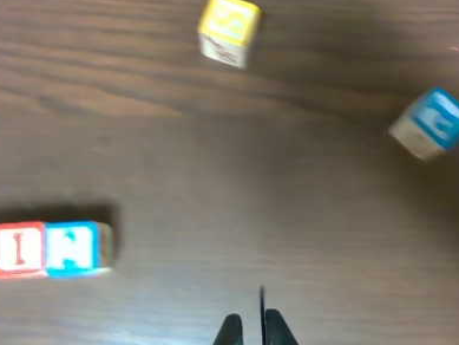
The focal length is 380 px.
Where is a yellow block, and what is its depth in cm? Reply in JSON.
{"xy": [228, 28], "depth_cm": 23.9}
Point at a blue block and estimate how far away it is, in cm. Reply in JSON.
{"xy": [432, 121], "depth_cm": 23.5}
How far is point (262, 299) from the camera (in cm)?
24.9
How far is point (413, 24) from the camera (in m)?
0.278
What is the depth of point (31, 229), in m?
0.220
